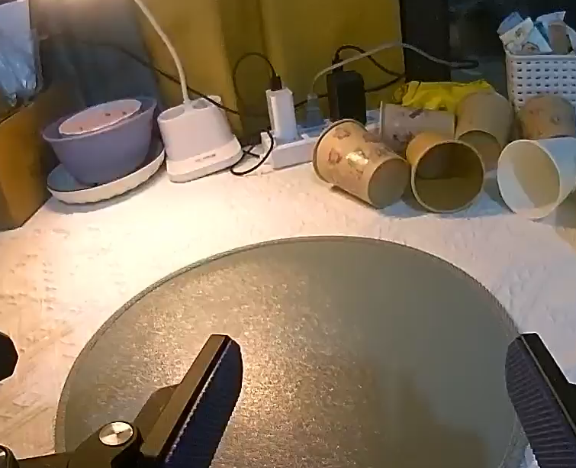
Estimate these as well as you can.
Q: what is distance of the brown cup located at (445, 173) to the camera
Tell me briefly.
A: That's 43.3 cm.
Q: Work out how far the point at (56, 7) is from the camera's viewpoint. Tell me briefly.
A: That's 59.8 cm.
Q: What depth would a depth sensor at the camera report for the point at (247, 69)? Tell me briefly.
A: 59.9 cm.
Q: Estimate how far from the lens the point at (416, 43) is. Tell me briefly.
A: That's 59.4 cm.
Q: Give the depth of the point at (297, 97) relative to the camera. Tell me briefly.
A: The depth is 60.2 cm.
